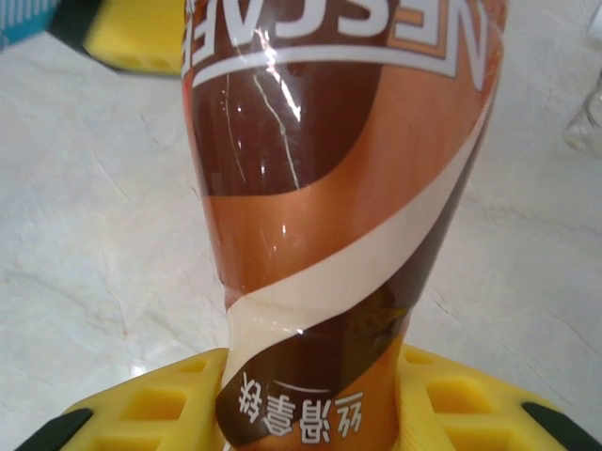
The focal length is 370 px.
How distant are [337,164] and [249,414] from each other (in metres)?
0.044

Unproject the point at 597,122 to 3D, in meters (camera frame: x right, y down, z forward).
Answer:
(0.187, -0.065, 0.227)

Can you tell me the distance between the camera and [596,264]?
20.6cm

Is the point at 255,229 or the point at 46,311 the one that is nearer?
the point at 255,229

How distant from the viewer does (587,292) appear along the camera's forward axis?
20.0cm

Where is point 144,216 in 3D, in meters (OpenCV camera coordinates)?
(-0.117, -0.008, 0.283)

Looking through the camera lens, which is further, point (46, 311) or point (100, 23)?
point (46, 311)

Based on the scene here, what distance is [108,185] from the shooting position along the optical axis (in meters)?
0.306

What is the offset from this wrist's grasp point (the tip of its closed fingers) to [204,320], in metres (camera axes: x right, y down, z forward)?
(-0.060, 0.025, 0.141)

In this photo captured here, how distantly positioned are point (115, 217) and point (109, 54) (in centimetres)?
18.6

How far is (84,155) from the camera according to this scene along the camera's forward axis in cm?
33.0

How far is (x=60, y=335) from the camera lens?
0.811 ft

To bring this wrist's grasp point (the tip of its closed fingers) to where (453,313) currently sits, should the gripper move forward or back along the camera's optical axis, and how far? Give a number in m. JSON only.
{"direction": "forward", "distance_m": 0.115}

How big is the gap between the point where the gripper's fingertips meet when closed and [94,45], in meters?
0.125

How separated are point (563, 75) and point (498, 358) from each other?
0.721 ft

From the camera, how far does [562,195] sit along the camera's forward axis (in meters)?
0.229

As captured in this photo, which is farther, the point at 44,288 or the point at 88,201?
the point at 88,201

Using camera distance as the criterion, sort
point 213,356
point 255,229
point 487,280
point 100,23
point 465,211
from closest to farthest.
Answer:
point 255,229
point 213,356
point 100,23
point 487,280
point 465,211

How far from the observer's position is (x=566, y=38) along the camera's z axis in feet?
0.952

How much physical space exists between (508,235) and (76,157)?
351 millimetres

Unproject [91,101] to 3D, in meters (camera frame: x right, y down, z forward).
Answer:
(-0.205, -0.125, 0.366)

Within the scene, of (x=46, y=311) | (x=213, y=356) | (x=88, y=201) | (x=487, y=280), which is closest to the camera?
(x=213, y=356)

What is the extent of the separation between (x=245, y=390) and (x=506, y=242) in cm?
21.0

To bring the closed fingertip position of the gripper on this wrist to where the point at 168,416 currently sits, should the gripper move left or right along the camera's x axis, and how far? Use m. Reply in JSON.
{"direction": "left", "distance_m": 0.026}

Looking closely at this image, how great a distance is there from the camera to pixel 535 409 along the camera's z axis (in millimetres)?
60

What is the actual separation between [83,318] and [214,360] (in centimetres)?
21.4

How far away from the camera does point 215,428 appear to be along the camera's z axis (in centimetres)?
6.3
